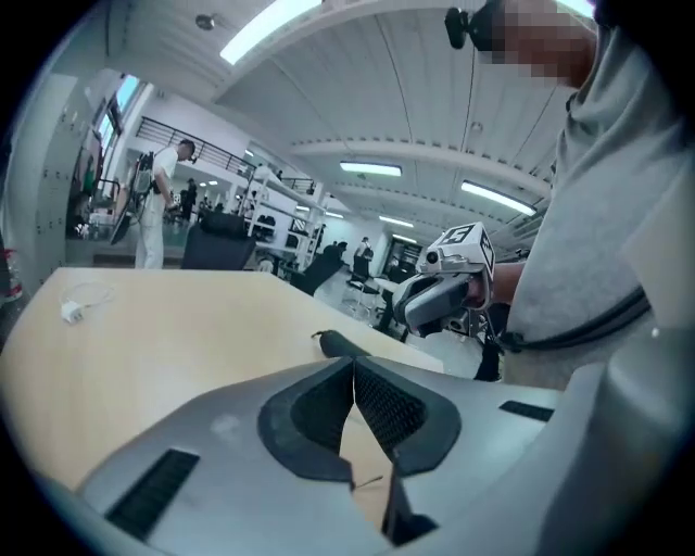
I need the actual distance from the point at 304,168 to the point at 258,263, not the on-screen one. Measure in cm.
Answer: 257.2
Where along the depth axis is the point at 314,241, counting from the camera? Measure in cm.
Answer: 438.0
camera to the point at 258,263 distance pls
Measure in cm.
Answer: 302.6
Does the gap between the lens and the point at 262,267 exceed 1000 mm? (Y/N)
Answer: Y.
